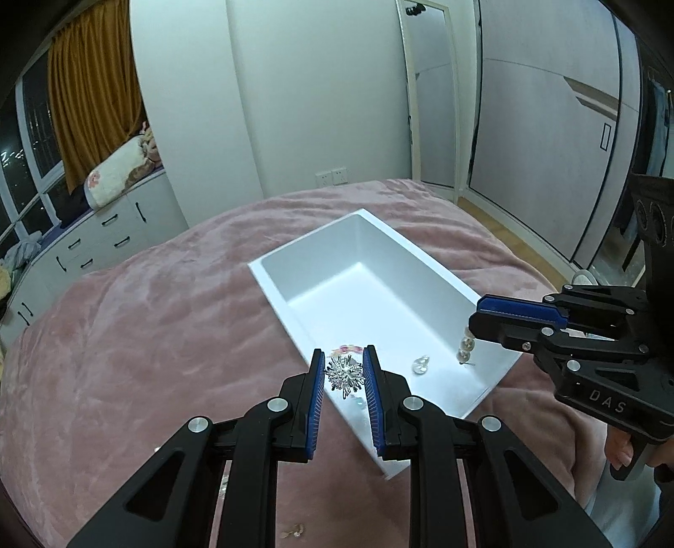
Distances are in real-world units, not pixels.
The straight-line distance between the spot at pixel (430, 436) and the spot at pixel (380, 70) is 141.5 cm.
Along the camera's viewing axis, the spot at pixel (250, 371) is 32.3 cm out.
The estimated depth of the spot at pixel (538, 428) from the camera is 20.6 cm.
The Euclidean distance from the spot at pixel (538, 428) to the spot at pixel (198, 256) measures 65.3 cm.
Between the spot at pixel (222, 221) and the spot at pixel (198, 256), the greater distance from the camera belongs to the spot at pixel (222, 221).
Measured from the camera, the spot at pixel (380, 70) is 91.4 cm away.
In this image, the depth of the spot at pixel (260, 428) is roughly 6.7 cm.
